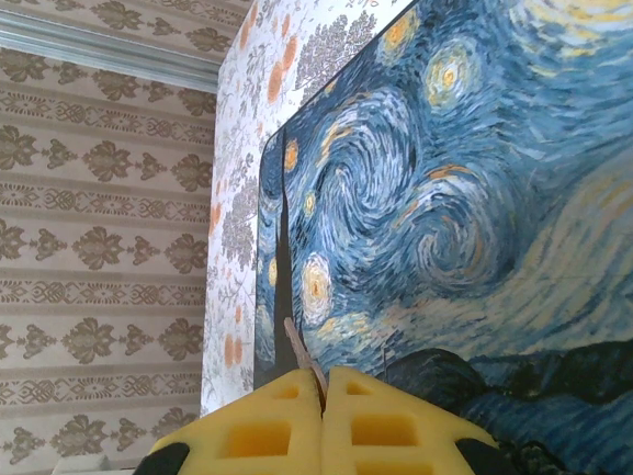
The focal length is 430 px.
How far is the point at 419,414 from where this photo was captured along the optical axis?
71 mm

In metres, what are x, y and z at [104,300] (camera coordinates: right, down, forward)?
(-0.331, 0.098, 0.669)

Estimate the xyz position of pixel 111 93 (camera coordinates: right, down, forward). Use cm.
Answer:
(-34.3, -24.0, 70.6)

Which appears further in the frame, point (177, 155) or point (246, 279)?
point (177, 155)

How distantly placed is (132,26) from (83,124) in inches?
6.83

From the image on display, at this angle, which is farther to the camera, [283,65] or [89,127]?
[89,127]

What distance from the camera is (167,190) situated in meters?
0.73

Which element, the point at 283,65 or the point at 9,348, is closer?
the point at 283,65

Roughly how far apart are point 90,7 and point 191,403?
62.8cm

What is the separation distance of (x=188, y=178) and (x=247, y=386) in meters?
0.43

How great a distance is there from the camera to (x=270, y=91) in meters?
0.44

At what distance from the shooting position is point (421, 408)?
0.07m

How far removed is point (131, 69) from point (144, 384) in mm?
520

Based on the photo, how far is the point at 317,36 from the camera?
13.40 inches

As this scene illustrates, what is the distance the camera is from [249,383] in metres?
0.43

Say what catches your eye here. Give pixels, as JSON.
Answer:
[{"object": "key", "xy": [303, 351]}]

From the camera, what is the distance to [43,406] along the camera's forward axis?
0.62 meters

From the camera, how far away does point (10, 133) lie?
639 millimetres
